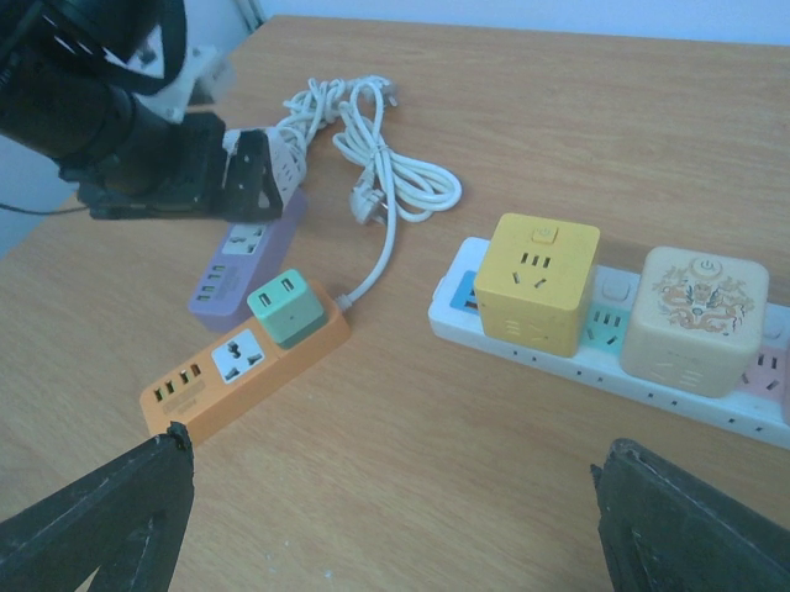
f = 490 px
How far apart are the jaw tips and the plug at (536, 276)? Reply in plain English.
Answer:
Straight-line range from the fingertips to the plug at (536, 276): 19.5 cm.
Does the beige cube at (698, 315) appear on the left or right relative to the tool tip? Reply in plain English.
Answer:
Aligning the TCP with the beige cube at (698, 315) requires a shift to the right.
How far in front of the tool tip does the beige cube at (698, 315) sit along the gripper's axis, ignoring sideways offset? Reply in plain English.
Answer:
To be level with the beige cube at (698, 315), the gripper must still advance 13.7 cm.
